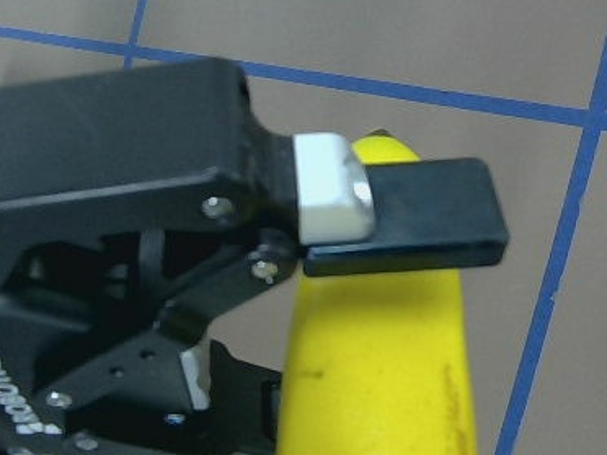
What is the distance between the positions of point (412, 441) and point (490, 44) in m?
0.378

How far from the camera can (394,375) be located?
0.469 feet

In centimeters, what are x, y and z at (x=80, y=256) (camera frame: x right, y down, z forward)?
(-4.5, 0.6, 15.1)

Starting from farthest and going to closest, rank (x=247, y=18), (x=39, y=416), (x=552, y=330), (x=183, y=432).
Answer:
(x=247, y=18), (x=552, y=330), (x=183, y=432), (x=39, y=416)

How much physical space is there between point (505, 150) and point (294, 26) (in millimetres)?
192

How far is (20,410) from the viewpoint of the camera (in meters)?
0.170

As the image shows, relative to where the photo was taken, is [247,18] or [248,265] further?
[247,18]

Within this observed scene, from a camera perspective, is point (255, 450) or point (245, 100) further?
point (255, 450)

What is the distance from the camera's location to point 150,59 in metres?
0.642

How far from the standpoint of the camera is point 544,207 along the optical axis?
0.442 metres

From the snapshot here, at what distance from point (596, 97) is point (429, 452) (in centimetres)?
34.7

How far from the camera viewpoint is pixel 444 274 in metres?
0.157

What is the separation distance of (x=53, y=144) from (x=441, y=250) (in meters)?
0.071

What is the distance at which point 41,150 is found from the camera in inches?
4.81

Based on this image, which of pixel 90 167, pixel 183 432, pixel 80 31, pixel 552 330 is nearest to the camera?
pixel 90 167

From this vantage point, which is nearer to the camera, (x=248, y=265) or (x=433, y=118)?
(x=248, y=265)

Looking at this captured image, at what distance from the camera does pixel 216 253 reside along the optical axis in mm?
139

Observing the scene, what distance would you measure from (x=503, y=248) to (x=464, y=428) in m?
0.034

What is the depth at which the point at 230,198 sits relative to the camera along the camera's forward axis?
0.393 ft

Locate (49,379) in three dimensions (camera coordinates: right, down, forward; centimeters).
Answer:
(-5.3, 3.2, 15.8)

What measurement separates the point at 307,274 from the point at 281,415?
1.19 inches

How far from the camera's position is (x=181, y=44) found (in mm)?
621

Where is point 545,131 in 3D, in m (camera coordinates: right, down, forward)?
(0.143, -0.057, 0.445)
